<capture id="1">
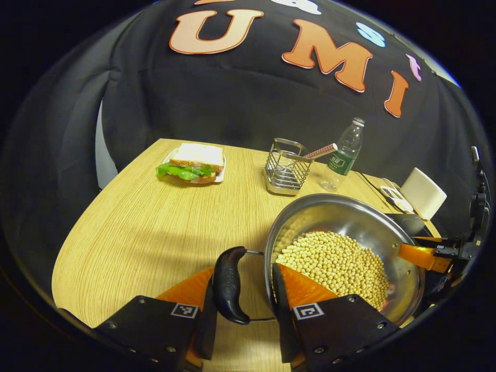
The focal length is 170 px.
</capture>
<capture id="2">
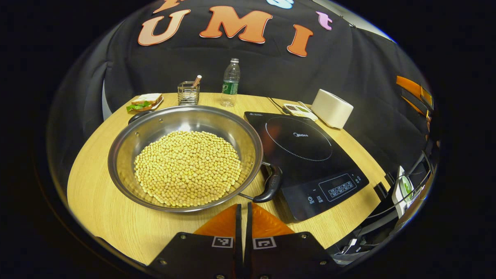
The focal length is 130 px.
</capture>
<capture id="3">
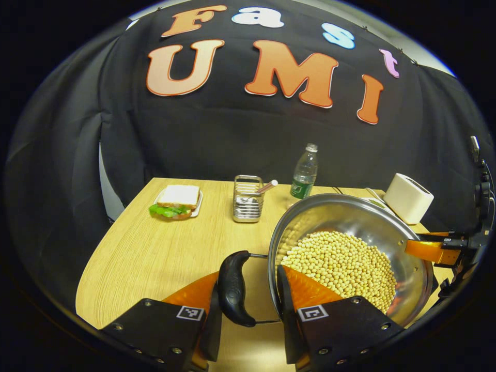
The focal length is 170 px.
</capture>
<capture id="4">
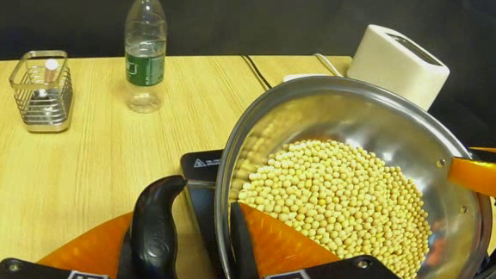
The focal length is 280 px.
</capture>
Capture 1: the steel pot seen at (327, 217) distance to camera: 9.8 inches.
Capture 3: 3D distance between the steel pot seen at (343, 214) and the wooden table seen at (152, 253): 15.3 inches.
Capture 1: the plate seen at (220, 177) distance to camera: 13.4 inches.
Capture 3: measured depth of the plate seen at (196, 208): 17.4 inches.
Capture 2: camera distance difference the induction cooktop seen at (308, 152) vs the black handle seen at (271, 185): 4.1 inches.
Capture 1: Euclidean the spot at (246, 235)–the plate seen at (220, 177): 6.0 inches.
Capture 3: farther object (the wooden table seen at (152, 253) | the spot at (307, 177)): The spot at (307, 177).
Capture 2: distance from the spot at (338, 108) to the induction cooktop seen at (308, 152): 16.4 inches.
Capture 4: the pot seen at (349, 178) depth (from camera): 10.2 inches.
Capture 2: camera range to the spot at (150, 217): 5.2 inches.
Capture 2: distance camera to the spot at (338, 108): 19.7 inches.
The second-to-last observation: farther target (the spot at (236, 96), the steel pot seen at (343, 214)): The spot at (236, 96).
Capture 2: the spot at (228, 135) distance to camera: 11.7 inches.
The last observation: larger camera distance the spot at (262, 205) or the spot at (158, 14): The spot at (158, 14).
